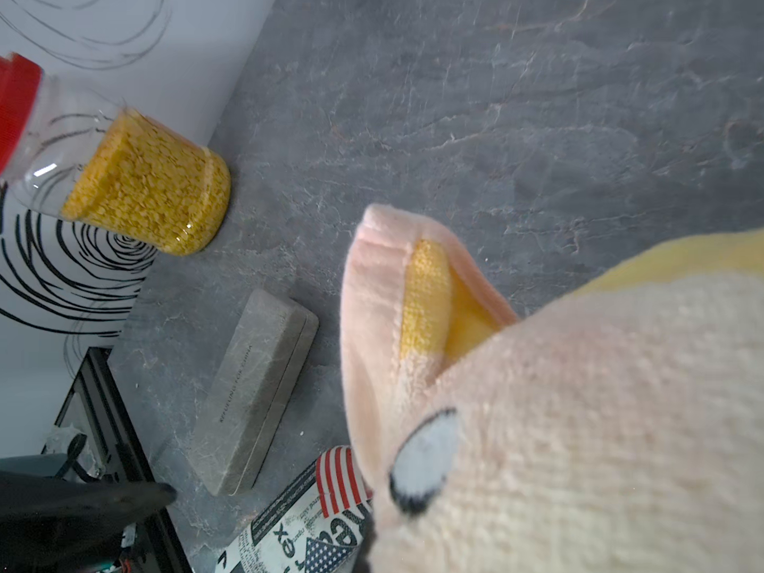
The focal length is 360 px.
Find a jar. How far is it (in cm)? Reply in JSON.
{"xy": [87, 159], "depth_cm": 35.4}
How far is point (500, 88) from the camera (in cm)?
27.8
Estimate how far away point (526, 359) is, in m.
0.060
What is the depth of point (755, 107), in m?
0.190
